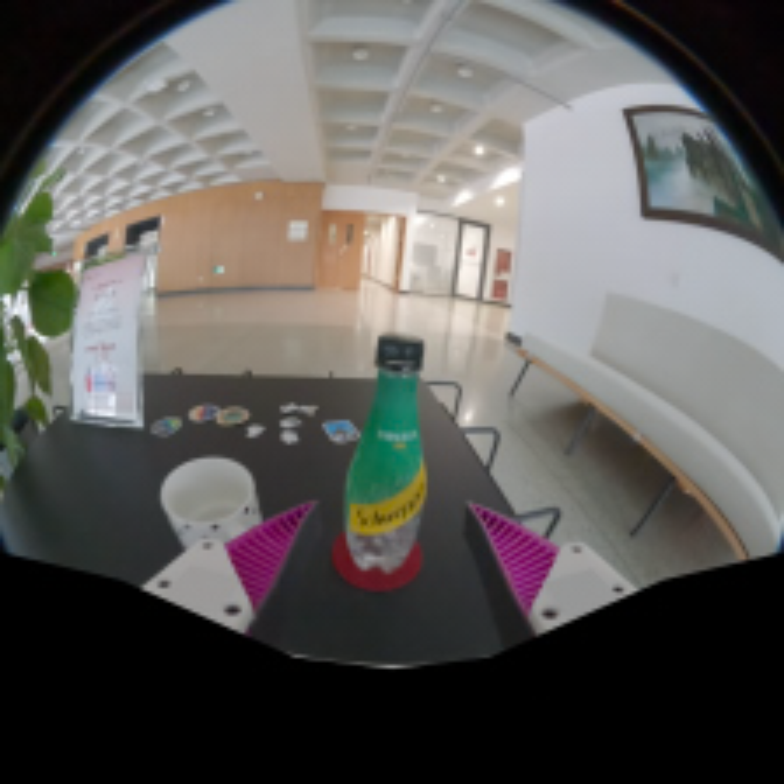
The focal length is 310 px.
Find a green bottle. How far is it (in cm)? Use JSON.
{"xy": [386, 481], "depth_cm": 19.7}
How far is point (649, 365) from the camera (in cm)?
124.4
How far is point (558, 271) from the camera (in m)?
2.488
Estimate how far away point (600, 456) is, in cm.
121.0
